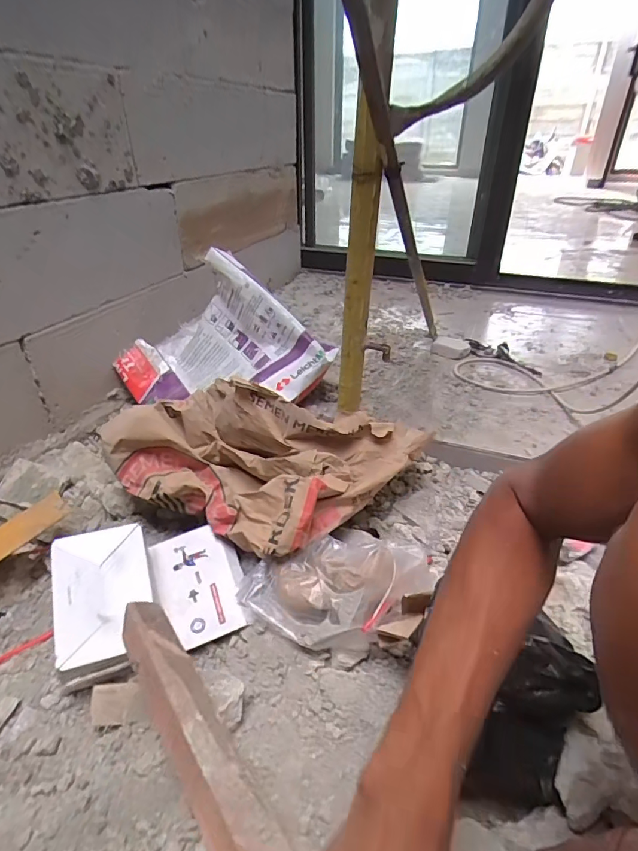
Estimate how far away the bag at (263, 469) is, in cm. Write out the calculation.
Edges: (101, 427), (374, 498)
Physical size ≈ 43.8 cm
Size in pixels = √((374 − 101)² + (498 − 427)²) = 282 px
Focal length ≈ 460 px
Distance = focal length × physical size ÷ size in pixels = 460 × 43.8 ÷ 282 = 71.4 cm
